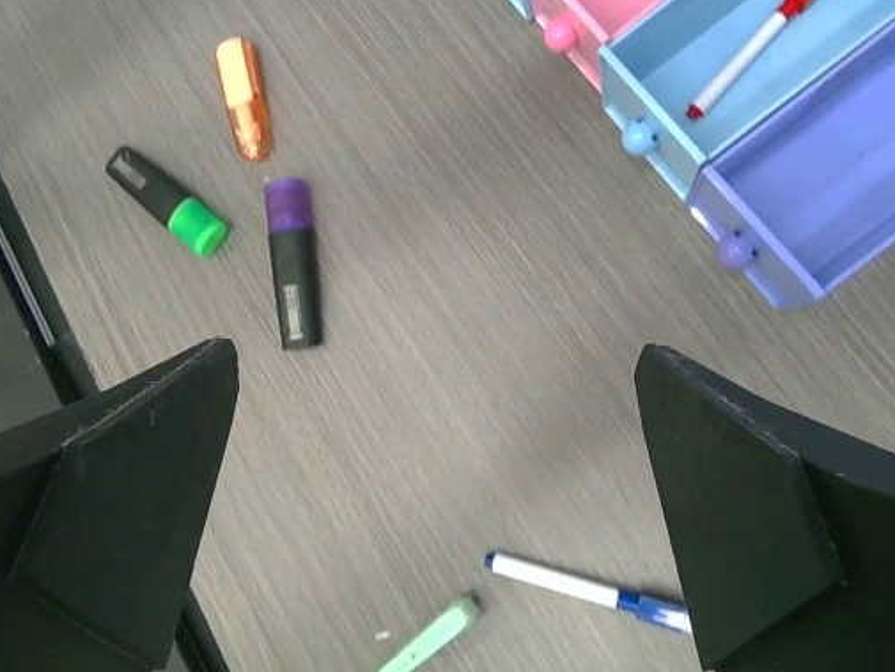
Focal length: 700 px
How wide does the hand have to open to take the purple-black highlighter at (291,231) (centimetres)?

Close to 2.7 centimetres.

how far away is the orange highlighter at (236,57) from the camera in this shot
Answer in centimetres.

It's about 45.6 centimetres away.

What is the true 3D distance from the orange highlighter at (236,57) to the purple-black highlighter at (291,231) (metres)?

Best guess: 0.128 metres.

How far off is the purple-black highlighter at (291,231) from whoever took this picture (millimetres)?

425 millimetres, roughly.

